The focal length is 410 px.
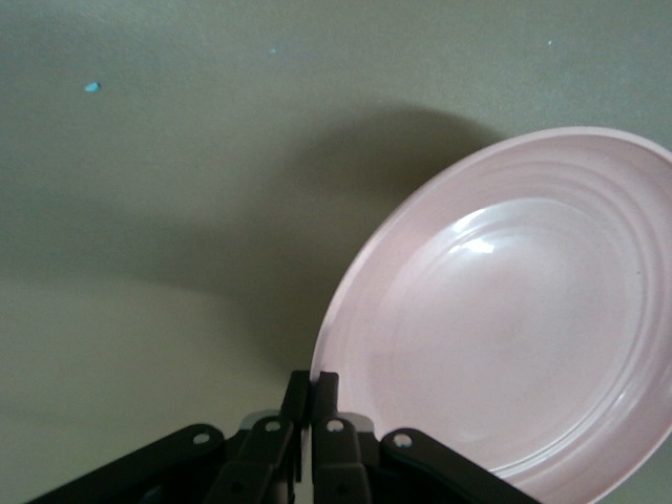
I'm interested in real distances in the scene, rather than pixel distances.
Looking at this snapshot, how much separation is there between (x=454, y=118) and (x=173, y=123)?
15.1cm

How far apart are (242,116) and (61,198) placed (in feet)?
0.38

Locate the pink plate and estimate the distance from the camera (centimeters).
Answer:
(504, 326), 18.6 centimeters

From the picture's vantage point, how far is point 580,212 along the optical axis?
0.17 metres

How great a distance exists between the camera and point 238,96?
212 mm

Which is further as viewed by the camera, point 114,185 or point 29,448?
point 29,448

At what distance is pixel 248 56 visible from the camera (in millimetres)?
205

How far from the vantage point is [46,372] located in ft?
0.90

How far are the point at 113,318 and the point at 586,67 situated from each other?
0.31 m

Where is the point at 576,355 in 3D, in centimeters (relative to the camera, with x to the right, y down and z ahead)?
(11.3, 4.7, 19.2)

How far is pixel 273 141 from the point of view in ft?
0.73

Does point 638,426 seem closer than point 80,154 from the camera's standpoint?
Yes

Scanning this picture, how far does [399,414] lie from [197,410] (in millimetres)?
169

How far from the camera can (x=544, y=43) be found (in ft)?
0.68

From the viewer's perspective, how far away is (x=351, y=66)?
209 mm

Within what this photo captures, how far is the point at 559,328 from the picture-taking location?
18.8 centimetres

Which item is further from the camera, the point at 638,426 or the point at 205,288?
the point at 205,288

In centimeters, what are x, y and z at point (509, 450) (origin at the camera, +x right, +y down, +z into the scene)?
(8.6, 9.8, 20.4)
